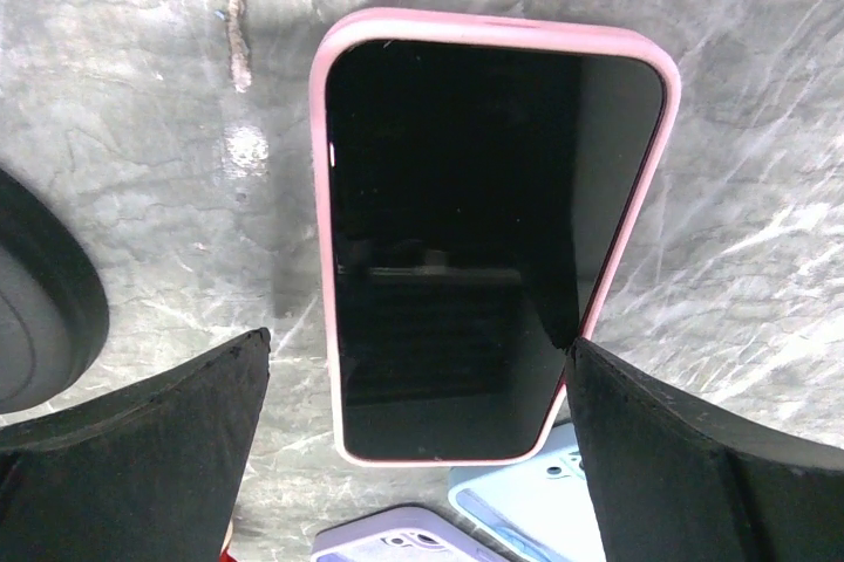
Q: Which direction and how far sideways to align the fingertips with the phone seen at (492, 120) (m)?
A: right by 0.018 meters
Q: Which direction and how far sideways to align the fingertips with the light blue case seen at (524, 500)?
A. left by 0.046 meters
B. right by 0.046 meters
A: B.
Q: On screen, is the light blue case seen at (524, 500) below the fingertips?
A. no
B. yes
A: B.
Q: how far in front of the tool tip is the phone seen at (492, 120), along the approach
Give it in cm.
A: 1.5 centimeters
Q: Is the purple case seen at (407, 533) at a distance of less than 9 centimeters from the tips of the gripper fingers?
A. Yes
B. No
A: B.
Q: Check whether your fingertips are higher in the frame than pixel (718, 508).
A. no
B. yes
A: B.
